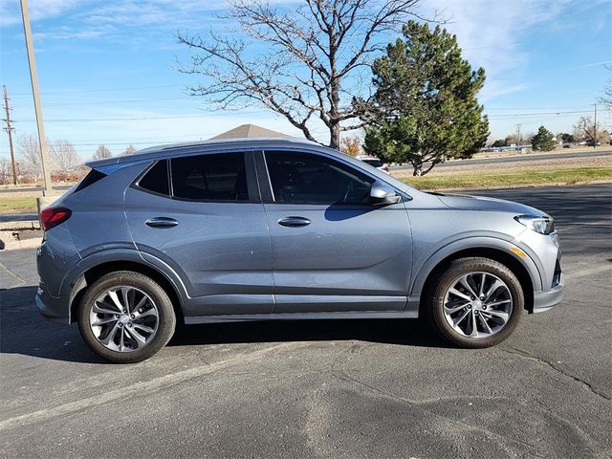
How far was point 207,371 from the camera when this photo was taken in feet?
12.8

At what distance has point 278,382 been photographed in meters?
3.66

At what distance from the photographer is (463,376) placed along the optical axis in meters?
3.63

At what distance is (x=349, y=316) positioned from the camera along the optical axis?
13.5 feet

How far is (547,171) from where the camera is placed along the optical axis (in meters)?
26.4

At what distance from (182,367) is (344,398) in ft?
4.66

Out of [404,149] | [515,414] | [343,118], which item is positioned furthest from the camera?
[404,149]

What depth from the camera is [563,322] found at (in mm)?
4684

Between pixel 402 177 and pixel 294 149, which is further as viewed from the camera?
pixel 402 177

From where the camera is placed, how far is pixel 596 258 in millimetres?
7246

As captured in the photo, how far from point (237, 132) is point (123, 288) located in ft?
38.7

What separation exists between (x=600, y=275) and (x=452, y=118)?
2267cm

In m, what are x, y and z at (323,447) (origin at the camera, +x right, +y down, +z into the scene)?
(0.10, 1.23, 2.81)

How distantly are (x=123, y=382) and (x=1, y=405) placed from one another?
819 mm

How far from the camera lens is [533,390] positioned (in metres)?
3.37

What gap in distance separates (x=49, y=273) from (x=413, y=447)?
10.2 ft

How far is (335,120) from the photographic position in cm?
1677

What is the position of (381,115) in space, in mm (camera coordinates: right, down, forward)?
(2557, -3892, 16844)

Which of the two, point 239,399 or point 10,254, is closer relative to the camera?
point 239,399

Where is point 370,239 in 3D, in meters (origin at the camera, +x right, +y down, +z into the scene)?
(0.52, 0.08, 3.98)

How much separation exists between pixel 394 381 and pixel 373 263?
93cm

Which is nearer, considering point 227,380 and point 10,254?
point 227,380

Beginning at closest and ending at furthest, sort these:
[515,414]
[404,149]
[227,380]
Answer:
[515,414], [227,380], [404,149]
